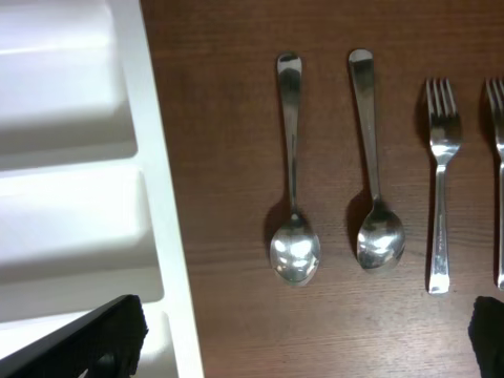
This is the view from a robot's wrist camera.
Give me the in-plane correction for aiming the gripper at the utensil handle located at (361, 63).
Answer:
4.5cm right and 4.9cm up, then it's aligned.
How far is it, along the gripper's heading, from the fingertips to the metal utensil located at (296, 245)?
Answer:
Approximately 16.5cm.
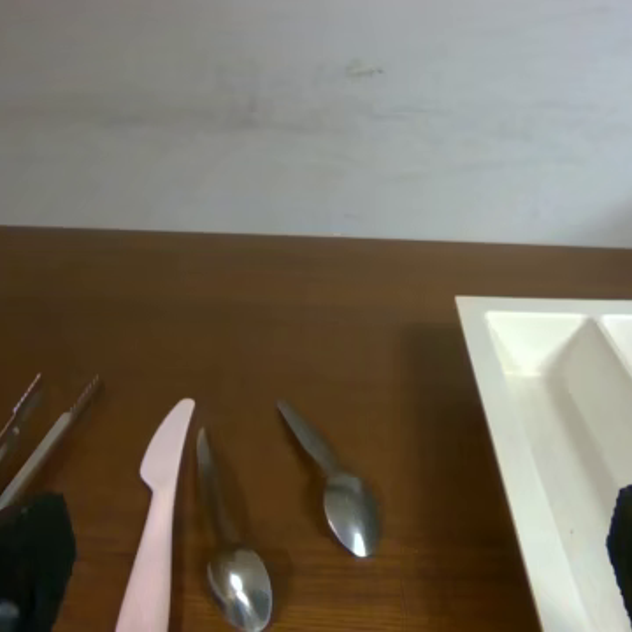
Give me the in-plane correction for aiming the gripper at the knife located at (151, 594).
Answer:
8.9cm left and 15.7cm down, then it's aligned.
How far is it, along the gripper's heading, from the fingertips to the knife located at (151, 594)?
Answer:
Approximately 10.7cm.
